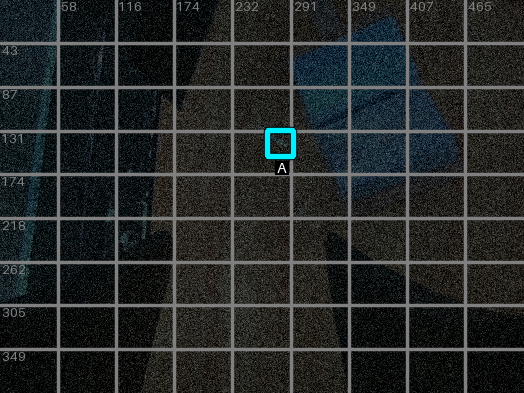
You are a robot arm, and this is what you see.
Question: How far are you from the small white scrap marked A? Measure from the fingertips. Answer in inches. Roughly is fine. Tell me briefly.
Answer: That's about 7 inches.

